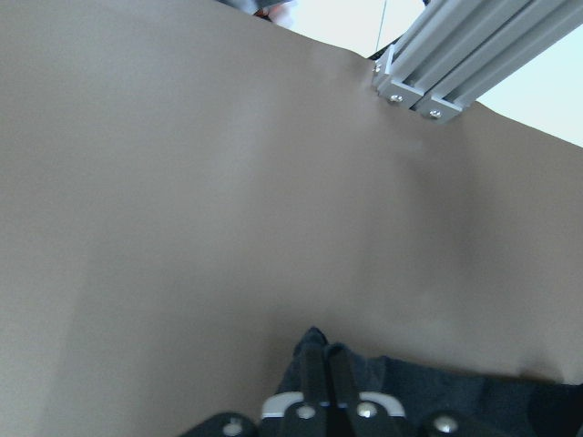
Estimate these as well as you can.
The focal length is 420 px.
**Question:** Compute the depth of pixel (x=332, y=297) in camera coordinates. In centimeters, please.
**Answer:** 25.3

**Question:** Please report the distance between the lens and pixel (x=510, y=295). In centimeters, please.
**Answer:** 29.0

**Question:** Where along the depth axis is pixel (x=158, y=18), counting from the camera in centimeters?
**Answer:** 25.7

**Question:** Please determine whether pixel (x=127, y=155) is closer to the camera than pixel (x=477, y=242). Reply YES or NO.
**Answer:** YES

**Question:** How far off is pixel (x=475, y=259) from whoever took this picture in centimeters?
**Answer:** 28.7

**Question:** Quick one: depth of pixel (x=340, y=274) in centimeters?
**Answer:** 25.8

